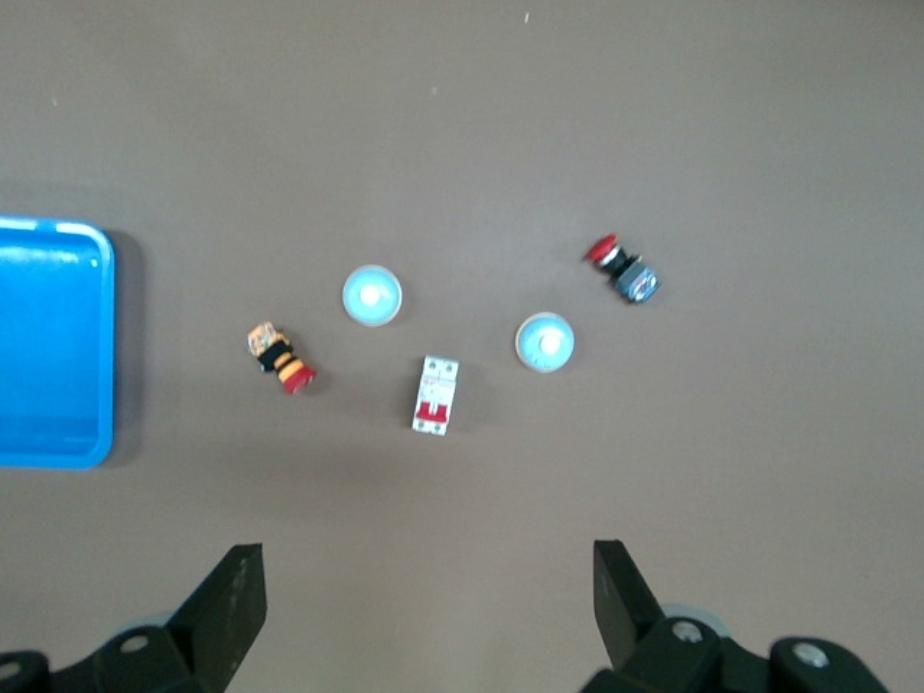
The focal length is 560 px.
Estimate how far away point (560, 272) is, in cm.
62.5
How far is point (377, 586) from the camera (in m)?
0.649
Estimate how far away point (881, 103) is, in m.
0.621
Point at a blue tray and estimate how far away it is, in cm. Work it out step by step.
Position in the image: (55, 263)
Endpoints: (57, 221), (57, 468)
Span in the image = 468 - 221 = 247 px
True span ≈ 26.0 cm
Distance from the camera = focal length * true span / span in the image = 560 * 26.0 / 247 = 58.9 cm
